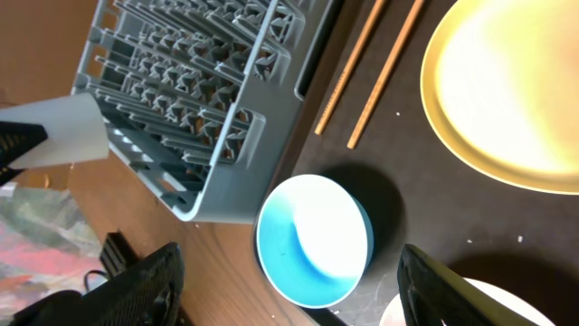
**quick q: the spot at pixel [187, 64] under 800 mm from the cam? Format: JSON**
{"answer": true}

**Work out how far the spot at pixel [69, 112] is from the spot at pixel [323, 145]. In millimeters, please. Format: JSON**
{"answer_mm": 269}

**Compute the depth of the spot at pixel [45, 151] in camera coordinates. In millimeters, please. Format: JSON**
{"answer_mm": 285}

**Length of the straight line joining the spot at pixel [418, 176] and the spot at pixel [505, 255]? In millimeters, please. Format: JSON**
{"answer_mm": 86}

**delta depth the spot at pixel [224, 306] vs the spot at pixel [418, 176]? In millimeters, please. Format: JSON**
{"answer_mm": 126}

